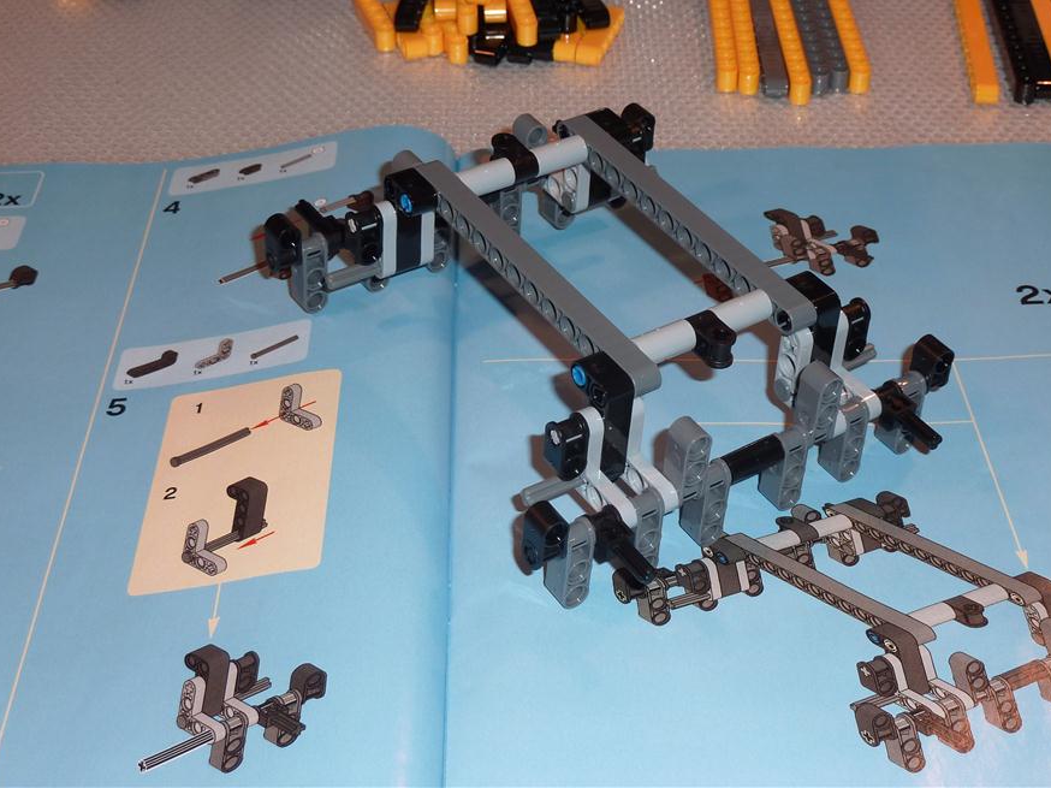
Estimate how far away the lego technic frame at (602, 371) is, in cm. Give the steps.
Edge pixels: (266, 225), (939, 442)
Real size ≈ 18.7 cm
Apparent size = √((939 - 266)² + (442 - 225)²) = 707 px
Focal length ≈ 1710 px
Depth = focal length · real size / apparent size = 1710 · 18.7 / 707 = 45.2 cm
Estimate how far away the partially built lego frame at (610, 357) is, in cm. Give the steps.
Edge pixels: (265, 223), (936, 444)
Real size ≈ 18.7 cm
Apparent size = √((936 - 265)² + (444 - 223)²) = 706 px
Depth = focal length · real size / apparent size = 1710 · 18.7 / 706 = 45.3 cm
